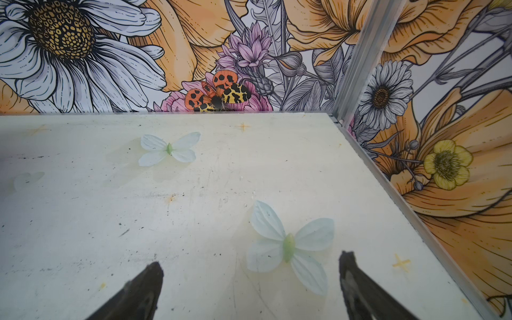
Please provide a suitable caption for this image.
A robot gripper reaches over a white surface with pale butterflies, bordered by panels of bold floral artwork.

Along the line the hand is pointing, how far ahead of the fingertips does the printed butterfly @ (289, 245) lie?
approximately 8.3 cm

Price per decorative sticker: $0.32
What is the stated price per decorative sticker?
$0.32

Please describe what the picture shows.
The picture shows a scuffed white surface with pale, green-bodied butterflies on it, surrounded by panels printed with large orange, white and purple flowers, with two dark gripper fingers visible at the lower edge.

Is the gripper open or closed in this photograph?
The gripper is open.

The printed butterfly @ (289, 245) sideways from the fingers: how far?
right by 4.6 cm

